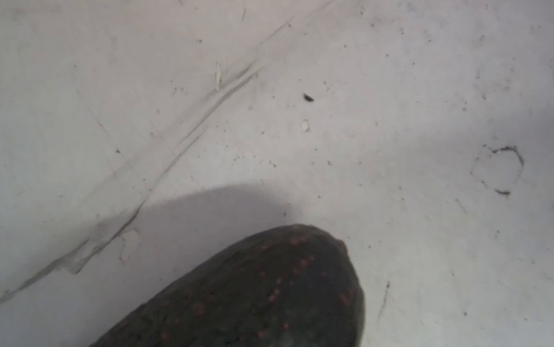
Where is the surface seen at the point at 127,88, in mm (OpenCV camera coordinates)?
(-54, -29, 105)

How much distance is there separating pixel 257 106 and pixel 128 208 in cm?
5.9

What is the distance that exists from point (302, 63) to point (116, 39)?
7.1 cm

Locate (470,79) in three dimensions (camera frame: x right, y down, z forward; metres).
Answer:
(0.078, -0.036, 0.151)

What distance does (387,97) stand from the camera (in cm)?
13.7

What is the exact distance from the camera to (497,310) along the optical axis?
0.441ft

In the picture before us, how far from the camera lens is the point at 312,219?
4.62 inches

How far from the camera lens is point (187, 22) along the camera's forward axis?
11.7 centimetres

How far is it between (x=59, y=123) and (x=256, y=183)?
0.072m

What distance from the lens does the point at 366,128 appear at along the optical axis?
13.2cm

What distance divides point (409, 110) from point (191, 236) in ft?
0.324

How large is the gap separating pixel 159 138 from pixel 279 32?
62 millimetres

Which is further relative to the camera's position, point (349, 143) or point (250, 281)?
point (349, 143)

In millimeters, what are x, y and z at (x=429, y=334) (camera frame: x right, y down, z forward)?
(55, 57, 124)

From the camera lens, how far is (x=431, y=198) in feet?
0.442

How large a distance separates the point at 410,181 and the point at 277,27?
3.01 inches

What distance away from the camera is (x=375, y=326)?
11.8 cm

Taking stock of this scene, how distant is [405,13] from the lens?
0.148 metres

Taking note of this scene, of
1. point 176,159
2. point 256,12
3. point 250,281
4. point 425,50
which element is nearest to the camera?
point 250,281

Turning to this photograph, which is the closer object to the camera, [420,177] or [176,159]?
[176,159]

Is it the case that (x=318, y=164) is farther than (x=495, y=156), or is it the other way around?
(x=495, y=156)

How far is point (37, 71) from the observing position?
9.6cm

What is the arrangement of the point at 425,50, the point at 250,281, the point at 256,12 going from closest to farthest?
the point at 250,281
the point at 256,12
the point at 425,50
